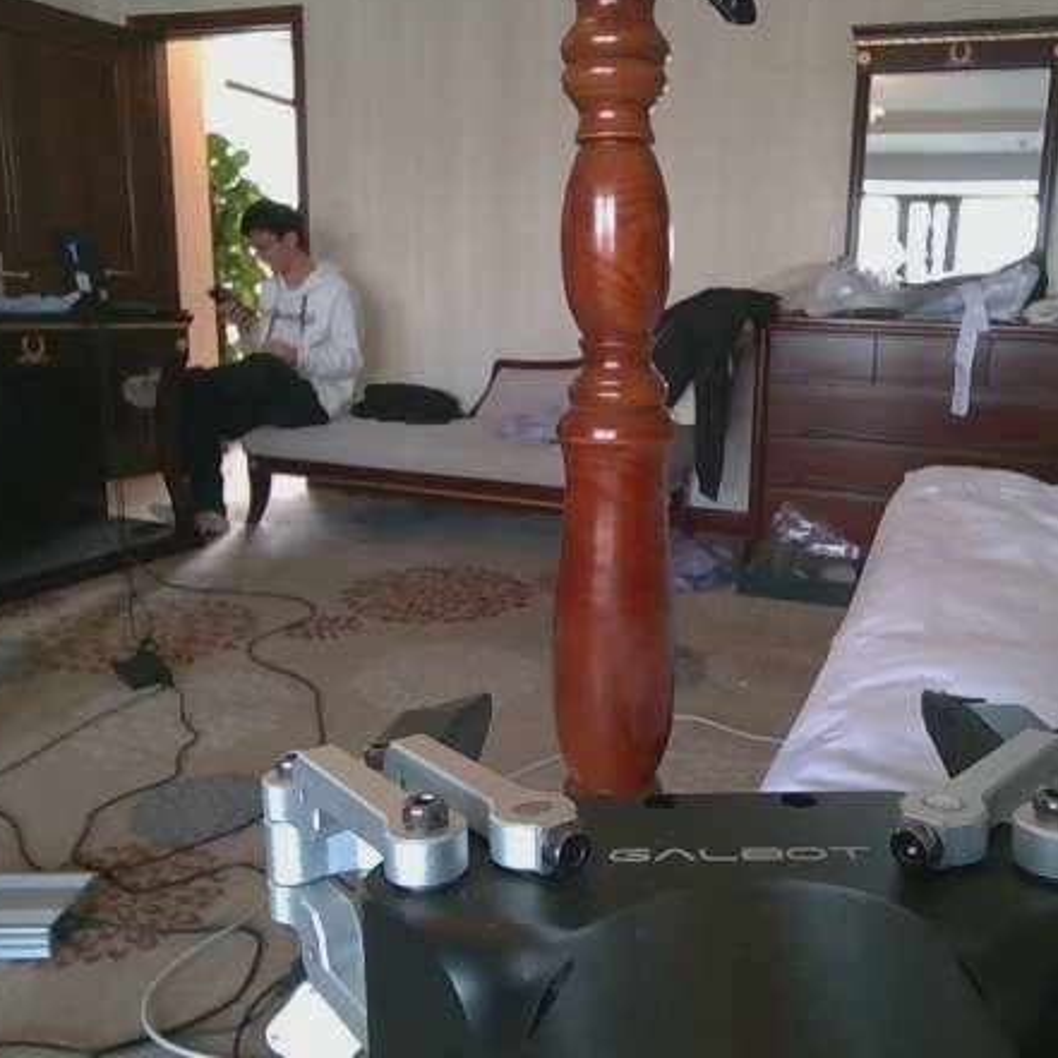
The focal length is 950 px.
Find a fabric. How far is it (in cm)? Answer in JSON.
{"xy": [1008, 588], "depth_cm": 101.5}
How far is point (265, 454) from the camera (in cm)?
356.2
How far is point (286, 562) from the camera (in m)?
3.189
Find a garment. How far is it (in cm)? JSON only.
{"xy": [310, 315], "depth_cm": 360.8}
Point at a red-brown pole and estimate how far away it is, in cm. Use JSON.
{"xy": [615, 433], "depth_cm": 68.2}
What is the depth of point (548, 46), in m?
3.781
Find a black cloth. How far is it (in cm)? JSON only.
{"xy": [231, 399], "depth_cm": 343.1}
